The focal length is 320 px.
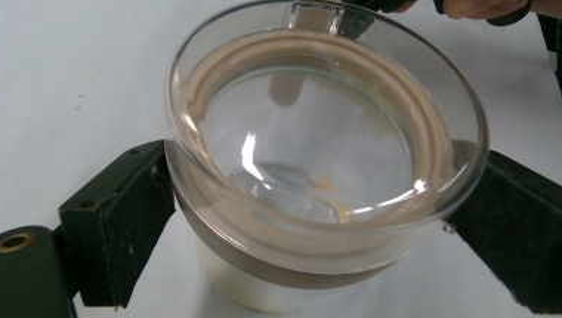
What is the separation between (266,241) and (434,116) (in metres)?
0.055

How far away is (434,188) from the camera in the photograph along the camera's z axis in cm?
7.7

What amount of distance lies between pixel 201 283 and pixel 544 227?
0.130 meters

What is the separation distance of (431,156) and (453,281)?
0.116 meters

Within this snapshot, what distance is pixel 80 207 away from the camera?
0.064 meters

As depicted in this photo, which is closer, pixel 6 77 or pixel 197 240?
pixel 197 240

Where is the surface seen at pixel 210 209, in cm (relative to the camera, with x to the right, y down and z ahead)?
(-1.5, 1.1, 6.8)

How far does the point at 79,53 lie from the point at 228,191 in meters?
0.206

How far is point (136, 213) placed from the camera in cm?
7.6

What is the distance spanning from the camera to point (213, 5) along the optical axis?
0.254 metres

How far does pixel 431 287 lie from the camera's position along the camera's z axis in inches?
6.40

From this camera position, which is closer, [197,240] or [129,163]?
[129,163]

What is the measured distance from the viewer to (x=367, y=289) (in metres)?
0.158

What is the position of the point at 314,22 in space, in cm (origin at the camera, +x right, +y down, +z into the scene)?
(1.1, -4.6, 10.9)

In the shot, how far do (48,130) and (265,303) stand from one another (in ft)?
0.504

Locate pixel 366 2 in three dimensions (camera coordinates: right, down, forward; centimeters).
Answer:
(3.9, -7.1, 14.5)

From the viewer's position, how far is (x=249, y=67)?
0.090 meters

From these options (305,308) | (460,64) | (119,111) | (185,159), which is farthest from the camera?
(460,64)

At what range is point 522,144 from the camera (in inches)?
8.61

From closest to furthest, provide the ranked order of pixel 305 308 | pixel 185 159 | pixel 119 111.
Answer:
pixel 185 159
pixel 305 308
pixel 119 111

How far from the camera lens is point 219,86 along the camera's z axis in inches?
3.40

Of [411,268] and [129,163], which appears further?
[411,268]
